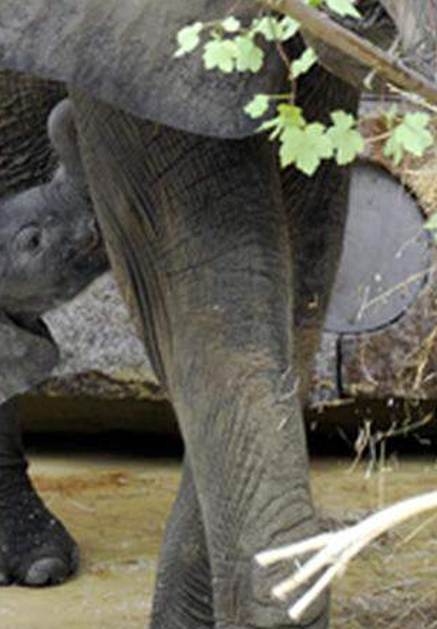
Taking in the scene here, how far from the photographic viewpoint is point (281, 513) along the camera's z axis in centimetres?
897

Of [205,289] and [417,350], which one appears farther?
[417,350]

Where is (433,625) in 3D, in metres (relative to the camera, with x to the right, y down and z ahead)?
(0.46, 0.67, 11.22)

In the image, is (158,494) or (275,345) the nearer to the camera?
(275,345)

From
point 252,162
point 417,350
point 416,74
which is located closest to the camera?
point 416,74

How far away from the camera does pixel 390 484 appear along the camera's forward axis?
46.4 ft

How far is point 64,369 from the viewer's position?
47.5 feet

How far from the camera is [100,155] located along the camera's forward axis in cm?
925

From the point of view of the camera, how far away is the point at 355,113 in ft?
31.2

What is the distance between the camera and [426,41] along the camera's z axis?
7575mm

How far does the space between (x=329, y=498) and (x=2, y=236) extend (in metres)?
4.15

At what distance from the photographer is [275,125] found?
8.57 m

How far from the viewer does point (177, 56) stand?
832 cm

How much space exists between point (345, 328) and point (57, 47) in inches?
214

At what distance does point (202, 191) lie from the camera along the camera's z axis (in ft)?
29.4

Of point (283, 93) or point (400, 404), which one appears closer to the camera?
point (283, 93)

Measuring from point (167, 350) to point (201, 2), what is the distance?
1.04m

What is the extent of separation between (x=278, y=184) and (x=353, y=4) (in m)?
1.09

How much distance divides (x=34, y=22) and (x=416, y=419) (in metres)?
6.03

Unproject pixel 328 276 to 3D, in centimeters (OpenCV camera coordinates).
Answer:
(21, -7, 1008)

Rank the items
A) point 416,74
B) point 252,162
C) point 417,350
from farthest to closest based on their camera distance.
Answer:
point 417,350, point 252,162, point 416,74

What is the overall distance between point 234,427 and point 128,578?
3.49 meters

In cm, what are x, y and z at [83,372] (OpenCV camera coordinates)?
(-37, 16, 1446)
